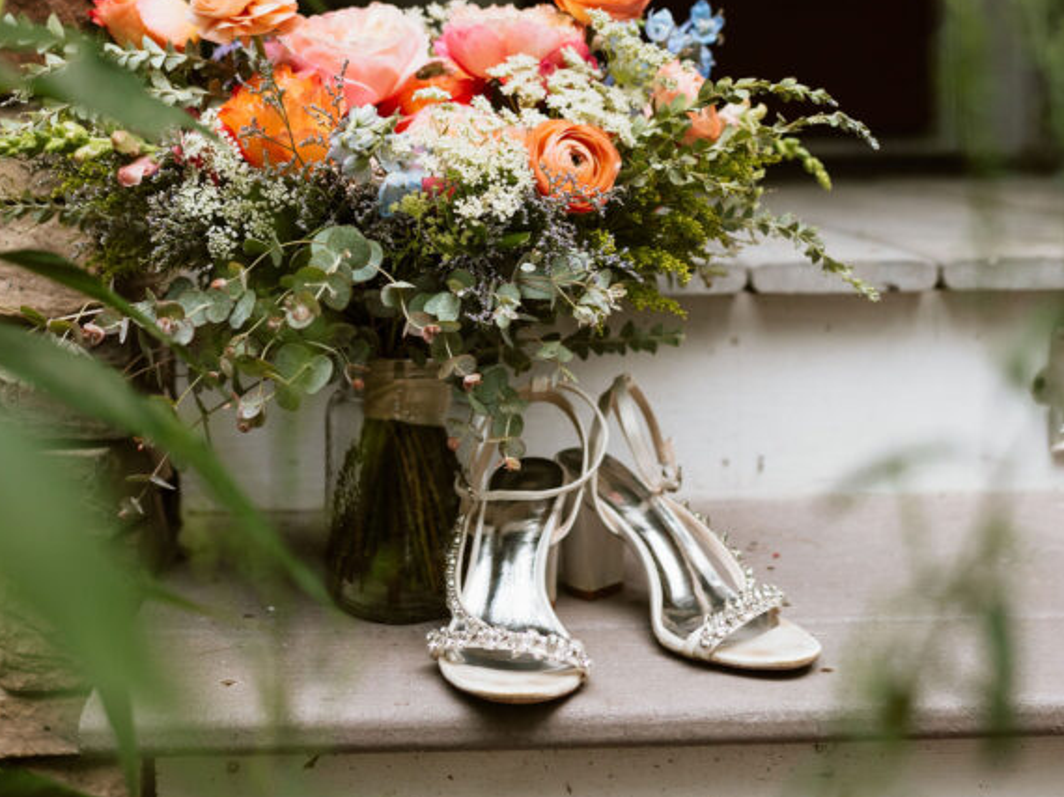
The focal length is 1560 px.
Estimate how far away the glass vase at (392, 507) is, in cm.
127.7
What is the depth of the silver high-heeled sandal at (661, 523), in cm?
125.8
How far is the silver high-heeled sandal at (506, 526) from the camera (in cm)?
118.7
